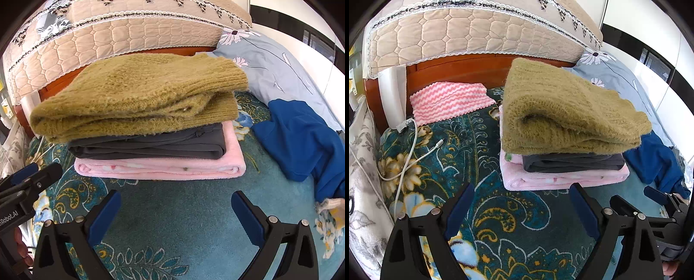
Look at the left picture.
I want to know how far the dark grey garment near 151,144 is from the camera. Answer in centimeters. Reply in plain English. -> In camera coordinates, the dark grey garment near 151,144 has a depth of 16.1 centimeters.
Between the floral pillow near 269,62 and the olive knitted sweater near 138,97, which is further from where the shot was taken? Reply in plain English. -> Looking at the olive knitted sweater near 138,97 and the floral pillow near 269,62, the one further back is the floral pillow.
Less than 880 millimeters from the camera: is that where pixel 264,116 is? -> yes
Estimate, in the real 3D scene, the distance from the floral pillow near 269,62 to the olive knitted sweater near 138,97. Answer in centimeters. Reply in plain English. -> The olive knitted sweater near 138,97 lies at a distance from the floral pillow near 269,62 of about 67.6 centimeters.
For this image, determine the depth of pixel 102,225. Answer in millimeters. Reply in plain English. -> Pixel 102,225 sits 62 millimeters from the camera.
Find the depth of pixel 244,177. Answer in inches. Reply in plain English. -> From the lens, pixel 244,177 is about 8.8 inches away.
